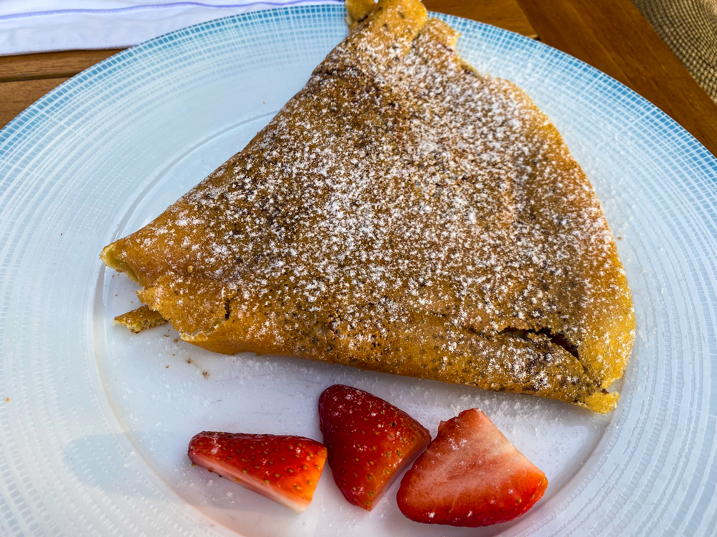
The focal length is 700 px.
**will need to grip the strawberry slice at (470, 477), how wide is it
[1] 0.7 inches [2] 1.4 inches [3] 0.3 inches [4] 0.1 inches**
2

**distance from camera to the strawberry slice at (470, 477)?
[1] 16.2 inches [2] 10.8 inches [3] 4.8 inches [4] 7.2 inches**
4

